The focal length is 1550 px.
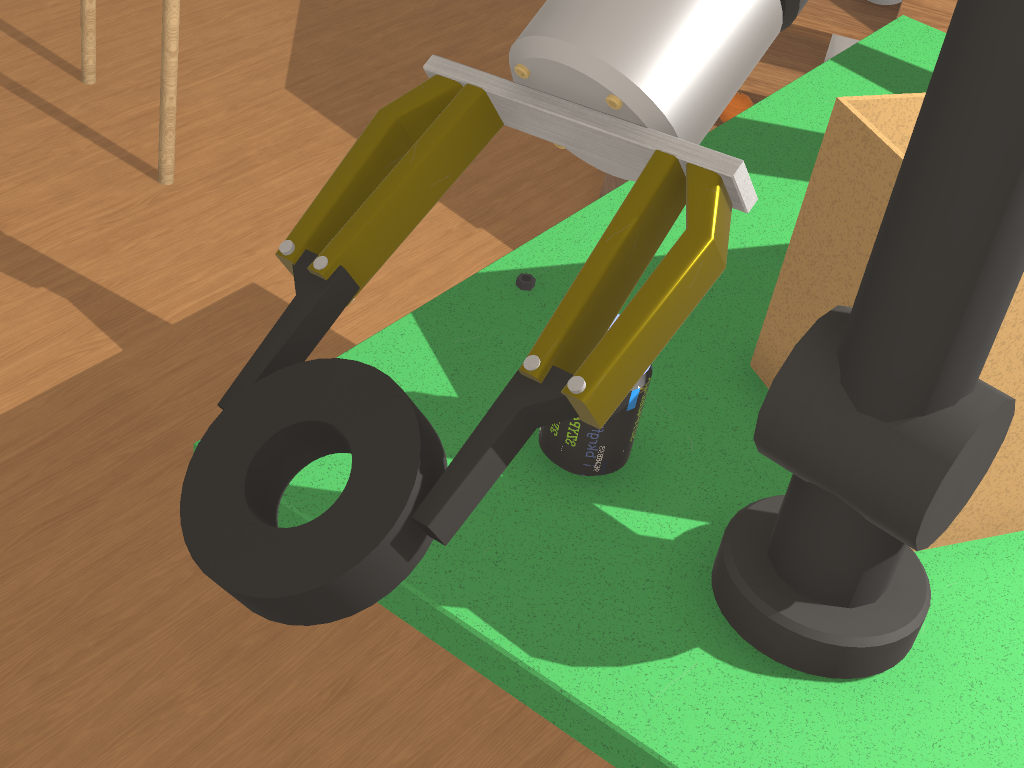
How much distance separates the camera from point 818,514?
87.0 cm

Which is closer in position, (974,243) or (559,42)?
(559,42)

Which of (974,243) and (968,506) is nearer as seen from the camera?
(974,243)

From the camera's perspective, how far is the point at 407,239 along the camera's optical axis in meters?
2.738

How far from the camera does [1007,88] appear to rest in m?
0.690

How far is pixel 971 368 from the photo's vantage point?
2.612 ft

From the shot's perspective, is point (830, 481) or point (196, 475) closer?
point (196, 475)

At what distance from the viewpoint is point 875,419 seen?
0.817 metres

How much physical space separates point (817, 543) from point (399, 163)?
1.611ft

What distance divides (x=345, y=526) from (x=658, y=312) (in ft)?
0.321

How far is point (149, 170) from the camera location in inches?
109.36

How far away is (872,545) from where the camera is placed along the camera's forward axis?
868mm

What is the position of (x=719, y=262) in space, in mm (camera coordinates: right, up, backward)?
(55, 32, -414)

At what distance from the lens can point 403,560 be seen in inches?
15.86

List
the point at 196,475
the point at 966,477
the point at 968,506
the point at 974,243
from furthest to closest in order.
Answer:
the point at 968,506 → the point at 966,477 → the point at 974,243 → the point at 196,475

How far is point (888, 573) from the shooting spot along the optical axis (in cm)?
89.4

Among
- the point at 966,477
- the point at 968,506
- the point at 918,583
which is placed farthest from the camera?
the point at 968,506

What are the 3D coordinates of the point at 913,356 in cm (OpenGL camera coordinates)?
(20.3, 1.4, -78.6)

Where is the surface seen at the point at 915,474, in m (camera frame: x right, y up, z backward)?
(0.209, -0.047, -0.806)

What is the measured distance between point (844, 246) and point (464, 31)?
2538 millimetres

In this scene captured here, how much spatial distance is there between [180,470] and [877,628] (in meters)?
1.456

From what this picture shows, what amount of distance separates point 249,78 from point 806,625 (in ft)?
8.025

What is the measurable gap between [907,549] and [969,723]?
0.367 ft
